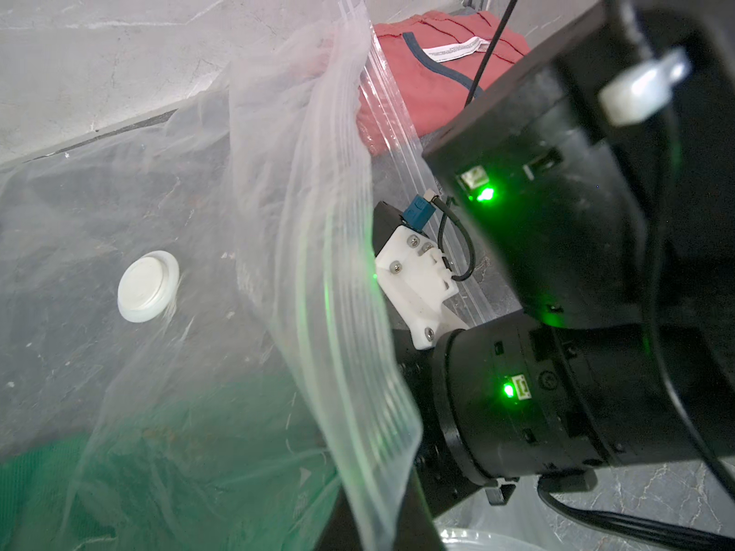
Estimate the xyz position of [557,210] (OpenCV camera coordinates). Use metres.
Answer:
(0.042, -0.013, 0.066)

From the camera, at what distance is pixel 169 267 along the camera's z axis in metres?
0.271

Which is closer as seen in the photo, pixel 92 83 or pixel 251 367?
pixel 251 367

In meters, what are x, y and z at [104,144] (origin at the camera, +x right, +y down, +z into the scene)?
(-0.283, -0.133, 0.340)

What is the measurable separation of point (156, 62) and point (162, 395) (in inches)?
13.86

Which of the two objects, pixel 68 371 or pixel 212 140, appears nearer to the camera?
pixel 68 371

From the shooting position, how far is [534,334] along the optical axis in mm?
97

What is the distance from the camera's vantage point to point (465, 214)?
0.076 metres

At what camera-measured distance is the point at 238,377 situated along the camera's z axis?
0.229 m

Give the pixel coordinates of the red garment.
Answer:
(407,96)

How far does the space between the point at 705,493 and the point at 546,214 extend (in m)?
0.264

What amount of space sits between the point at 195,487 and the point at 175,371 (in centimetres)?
7.5

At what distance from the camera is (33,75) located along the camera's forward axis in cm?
31.5

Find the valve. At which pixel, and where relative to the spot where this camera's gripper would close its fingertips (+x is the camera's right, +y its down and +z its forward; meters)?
(148, 287), offset (-0.182, -0.039, 0.163)

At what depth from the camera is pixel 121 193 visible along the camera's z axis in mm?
309

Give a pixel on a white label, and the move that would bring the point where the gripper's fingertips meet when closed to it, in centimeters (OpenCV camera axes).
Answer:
(457,47), offset (11.4, -32.5, 29.0)

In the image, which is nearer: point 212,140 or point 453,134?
point 453,134

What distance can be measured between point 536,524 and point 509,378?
0.157 meters

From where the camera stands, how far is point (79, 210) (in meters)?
0.300

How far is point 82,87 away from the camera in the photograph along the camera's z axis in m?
0.340
